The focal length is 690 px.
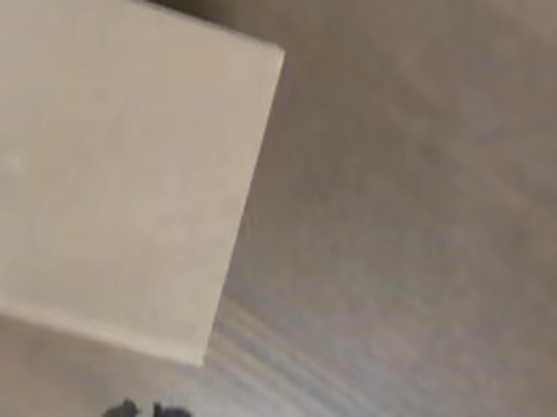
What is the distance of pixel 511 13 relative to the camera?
17.27 inches

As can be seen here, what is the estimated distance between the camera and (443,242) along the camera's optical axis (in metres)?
0.433

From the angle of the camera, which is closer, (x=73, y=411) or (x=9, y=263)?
(x=9, y=263)

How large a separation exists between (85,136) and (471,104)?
0.250 metres

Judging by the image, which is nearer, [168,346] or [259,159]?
[168,346]

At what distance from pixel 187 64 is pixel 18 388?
0.695ft

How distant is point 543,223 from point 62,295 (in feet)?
0.989

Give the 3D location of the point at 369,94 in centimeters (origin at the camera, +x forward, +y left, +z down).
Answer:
(41.7, -5.1, -6.7)

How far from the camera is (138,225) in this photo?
11.16 inches

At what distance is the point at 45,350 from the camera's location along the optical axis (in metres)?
0.373

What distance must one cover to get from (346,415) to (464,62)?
0.221 m

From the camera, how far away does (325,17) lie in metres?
0.408

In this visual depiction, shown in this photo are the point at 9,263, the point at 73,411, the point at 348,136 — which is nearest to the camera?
the point at 9,263

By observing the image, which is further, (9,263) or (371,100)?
(371,100)

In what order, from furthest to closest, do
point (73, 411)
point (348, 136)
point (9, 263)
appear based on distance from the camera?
1. point (348, 136)
2. point (73, 411)
3. point (9, 263)

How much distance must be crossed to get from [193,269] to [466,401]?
0.227 metres

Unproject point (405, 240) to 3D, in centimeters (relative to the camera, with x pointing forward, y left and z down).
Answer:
(42.6, -7.2, 1.8)

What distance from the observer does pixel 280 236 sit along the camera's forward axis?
406mm

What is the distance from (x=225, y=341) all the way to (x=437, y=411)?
0.136 metres

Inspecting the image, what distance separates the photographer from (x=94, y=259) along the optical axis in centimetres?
27.9

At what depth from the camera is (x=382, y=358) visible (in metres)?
0.425

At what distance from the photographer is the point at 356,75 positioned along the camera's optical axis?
41.5cm

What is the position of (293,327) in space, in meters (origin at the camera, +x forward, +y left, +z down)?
(0.410, -0.007, 0.069)
